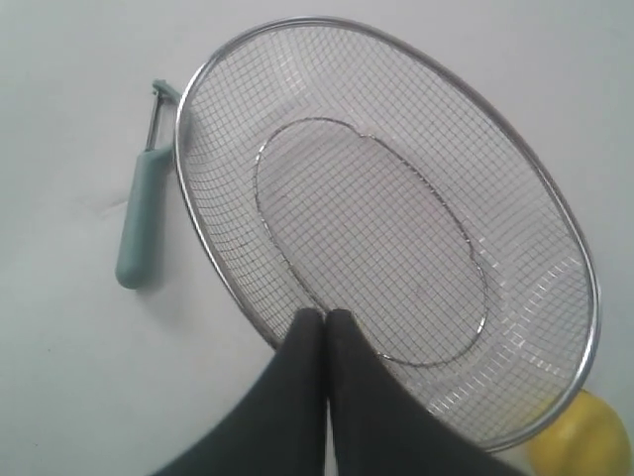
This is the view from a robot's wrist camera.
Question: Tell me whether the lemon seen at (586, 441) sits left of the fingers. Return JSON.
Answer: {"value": false}

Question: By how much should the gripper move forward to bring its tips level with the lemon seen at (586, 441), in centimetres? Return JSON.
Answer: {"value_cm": 11.8}

